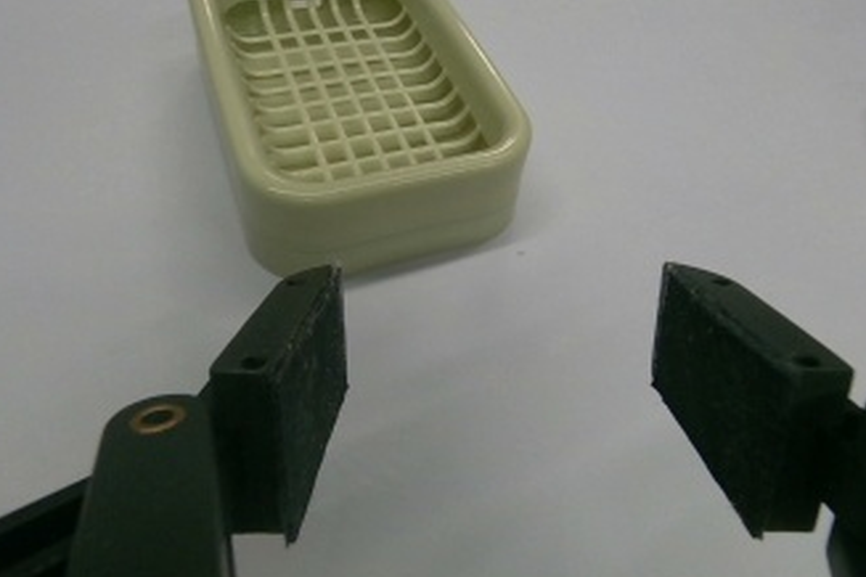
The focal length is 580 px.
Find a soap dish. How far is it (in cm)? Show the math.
Location: (361, 101)
Edges: (223, 130), (494, 68)
Apparent size = √((494 − 223)² + (130 − 68)²) = 278 px
Actual size ≈ 8.4 cm
Distance = focal length × actual size / apparent size = 580 × 8.4 / 278 = 17.5 cm
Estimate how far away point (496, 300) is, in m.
0.170
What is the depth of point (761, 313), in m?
0.082
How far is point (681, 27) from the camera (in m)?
0.273
